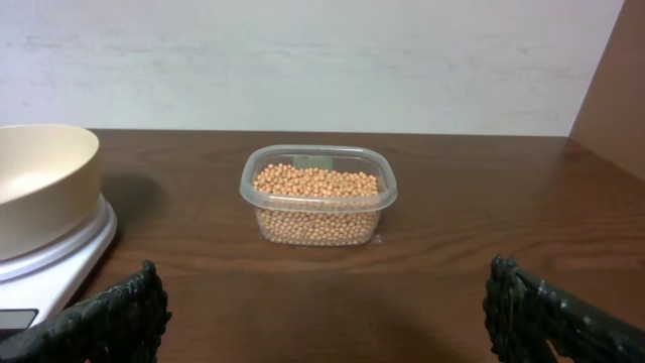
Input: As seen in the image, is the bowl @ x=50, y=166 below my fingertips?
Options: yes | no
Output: no
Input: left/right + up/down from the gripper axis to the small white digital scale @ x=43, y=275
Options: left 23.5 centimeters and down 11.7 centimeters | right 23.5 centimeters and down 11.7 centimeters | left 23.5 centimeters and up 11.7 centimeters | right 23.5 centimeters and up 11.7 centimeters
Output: left 23.5 centimeters and down 11.7 centimeters
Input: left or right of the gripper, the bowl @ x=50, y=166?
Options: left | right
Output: left
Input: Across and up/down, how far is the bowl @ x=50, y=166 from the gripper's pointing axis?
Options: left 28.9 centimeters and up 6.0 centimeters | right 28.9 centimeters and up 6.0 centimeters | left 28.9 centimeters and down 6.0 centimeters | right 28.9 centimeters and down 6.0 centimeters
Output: left 28.9 centimeters and down 6.0 centimeters
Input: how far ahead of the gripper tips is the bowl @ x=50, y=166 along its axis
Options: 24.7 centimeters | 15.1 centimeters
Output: 24.7 centimeters
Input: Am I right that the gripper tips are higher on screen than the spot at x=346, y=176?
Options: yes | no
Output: no
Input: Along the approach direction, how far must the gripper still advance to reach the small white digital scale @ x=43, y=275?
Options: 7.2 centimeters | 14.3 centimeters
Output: 14.3 centimeters
